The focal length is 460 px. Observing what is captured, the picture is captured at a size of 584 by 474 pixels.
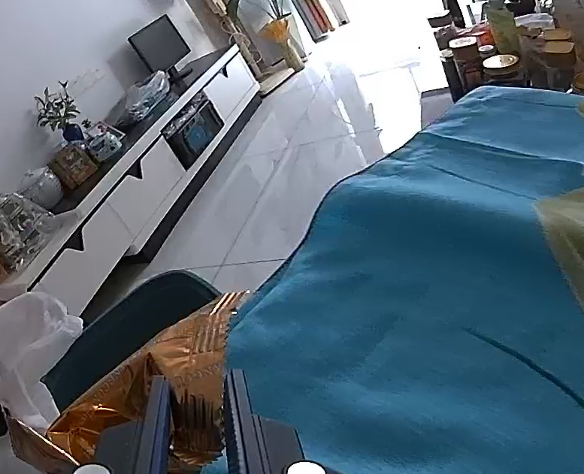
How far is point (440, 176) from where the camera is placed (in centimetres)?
25.1

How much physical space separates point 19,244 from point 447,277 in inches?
64.14

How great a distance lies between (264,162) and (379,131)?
55.3 centimetres

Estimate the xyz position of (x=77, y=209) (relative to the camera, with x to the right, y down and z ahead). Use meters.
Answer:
(-0.772, -0.111, 1.546)

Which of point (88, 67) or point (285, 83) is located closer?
point (88, 67)

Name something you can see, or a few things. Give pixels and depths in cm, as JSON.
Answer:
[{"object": "shiny gold foil wrapper", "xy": [128, 400], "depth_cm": 12.8}, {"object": "blue flowered cloth", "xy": [527, 355], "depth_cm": 15.5}]

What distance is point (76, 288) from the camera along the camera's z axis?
4.905 feet

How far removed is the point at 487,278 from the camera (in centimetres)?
18.5

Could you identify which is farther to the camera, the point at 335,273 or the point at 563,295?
the point at 335,273

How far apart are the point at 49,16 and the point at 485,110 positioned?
2.269 m

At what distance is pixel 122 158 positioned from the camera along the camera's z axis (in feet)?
5.814

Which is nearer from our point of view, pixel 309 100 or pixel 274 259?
pixel 274 259

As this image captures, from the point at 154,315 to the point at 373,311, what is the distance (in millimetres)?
256

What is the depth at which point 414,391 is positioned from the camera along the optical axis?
0.536 ft

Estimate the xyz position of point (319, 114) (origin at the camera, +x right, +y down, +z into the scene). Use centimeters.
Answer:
(15.7, -62.1, 230.7)

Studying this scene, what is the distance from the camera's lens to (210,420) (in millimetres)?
109

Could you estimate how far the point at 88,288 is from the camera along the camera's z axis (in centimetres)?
153.9

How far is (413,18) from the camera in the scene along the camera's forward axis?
293.9 centimetres
